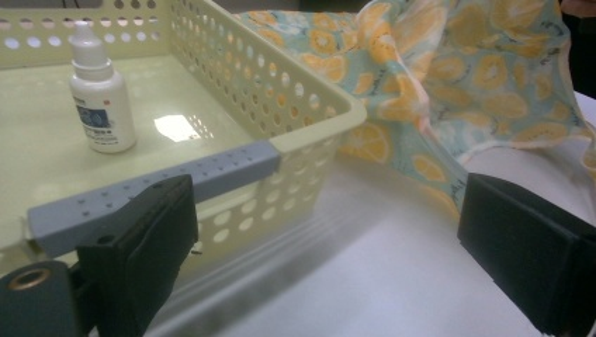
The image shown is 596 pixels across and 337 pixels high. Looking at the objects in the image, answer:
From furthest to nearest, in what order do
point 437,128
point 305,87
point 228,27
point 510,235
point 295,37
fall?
point 295,37
point 437,128
point 228,27
point 305,87
point 510,235

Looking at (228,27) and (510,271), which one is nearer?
(510,271)

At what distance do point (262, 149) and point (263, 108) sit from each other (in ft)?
0.384

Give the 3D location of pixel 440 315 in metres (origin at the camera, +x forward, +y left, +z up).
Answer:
(0.169, -0.081, -0.083)

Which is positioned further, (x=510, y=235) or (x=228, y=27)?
(x=228, y=27)

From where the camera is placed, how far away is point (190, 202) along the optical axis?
82 mm

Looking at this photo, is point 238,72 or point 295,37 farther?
point 295,37

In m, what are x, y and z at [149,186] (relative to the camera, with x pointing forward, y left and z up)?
(0.080, 0.039, -0.005)

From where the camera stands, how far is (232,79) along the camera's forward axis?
0.830 feet

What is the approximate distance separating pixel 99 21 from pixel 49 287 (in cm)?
32.5

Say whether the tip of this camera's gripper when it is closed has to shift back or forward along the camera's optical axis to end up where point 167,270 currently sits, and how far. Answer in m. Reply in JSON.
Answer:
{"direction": "back", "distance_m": 0.043}

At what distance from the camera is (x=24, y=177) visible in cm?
18.6

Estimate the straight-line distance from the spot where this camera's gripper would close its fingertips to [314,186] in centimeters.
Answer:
7.1

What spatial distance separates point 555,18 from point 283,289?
33.5 centimetres

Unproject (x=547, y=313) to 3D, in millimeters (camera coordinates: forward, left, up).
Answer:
(66, -54, -32)

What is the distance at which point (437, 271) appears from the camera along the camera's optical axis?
19.1 cm

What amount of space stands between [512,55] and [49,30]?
446mm

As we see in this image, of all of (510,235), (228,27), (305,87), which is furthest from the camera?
(228,27)

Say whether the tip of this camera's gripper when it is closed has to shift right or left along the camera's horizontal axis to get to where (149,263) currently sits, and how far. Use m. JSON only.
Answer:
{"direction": "left", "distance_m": 0.041}

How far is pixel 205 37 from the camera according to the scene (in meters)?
0.270

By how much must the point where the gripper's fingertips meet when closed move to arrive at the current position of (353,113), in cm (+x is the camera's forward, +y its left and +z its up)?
(4.3, -1.8, 3.5)

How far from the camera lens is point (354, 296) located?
16.8 cm

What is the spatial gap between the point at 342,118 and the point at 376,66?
0.286 ft

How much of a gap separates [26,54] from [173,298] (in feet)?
0.902

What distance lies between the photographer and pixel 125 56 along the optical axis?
0.317 m

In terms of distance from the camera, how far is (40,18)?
266mm

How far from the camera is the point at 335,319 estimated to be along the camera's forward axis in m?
0.156
